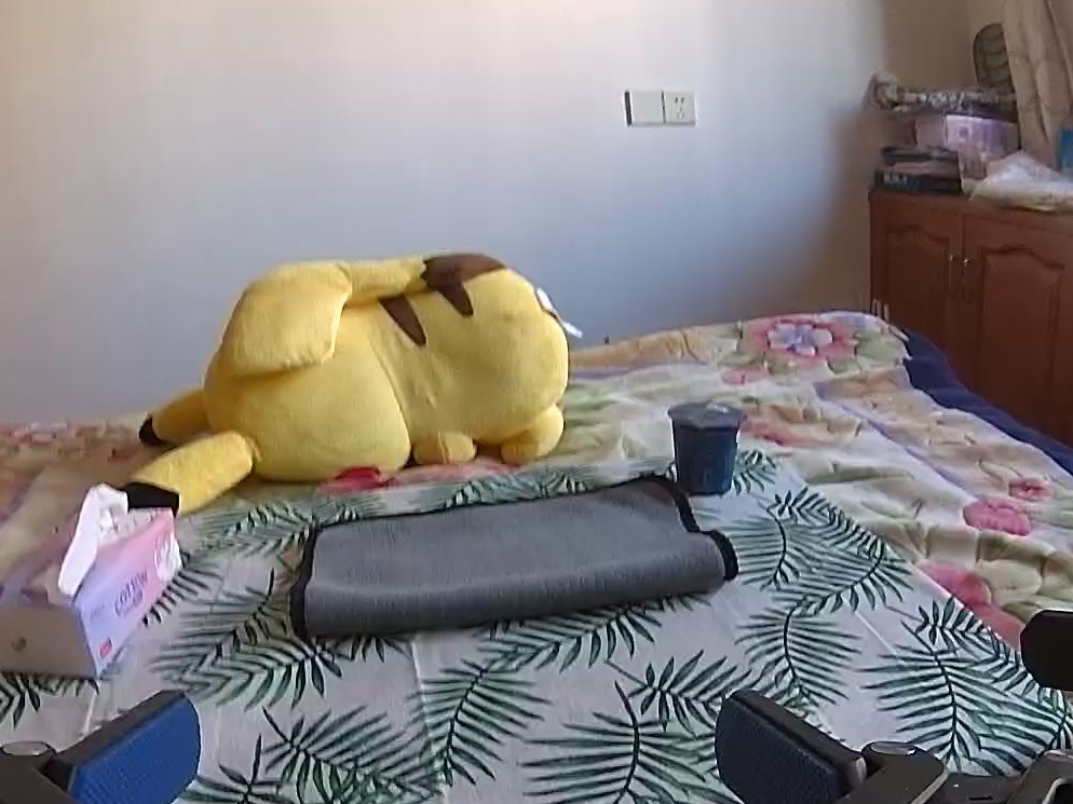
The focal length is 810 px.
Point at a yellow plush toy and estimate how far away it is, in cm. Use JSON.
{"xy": [338, 366], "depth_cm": 77.6}
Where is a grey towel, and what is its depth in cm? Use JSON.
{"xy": [470, 566], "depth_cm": 55.8}
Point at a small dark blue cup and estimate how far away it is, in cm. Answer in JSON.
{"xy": [704, 430], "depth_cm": 63.8}
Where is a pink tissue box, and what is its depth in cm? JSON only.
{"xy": [38, 634], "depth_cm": 46.1}
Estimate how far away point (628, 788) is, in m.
0.355
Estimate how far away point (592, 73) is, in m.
1.620
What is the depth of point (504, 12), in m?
1.543
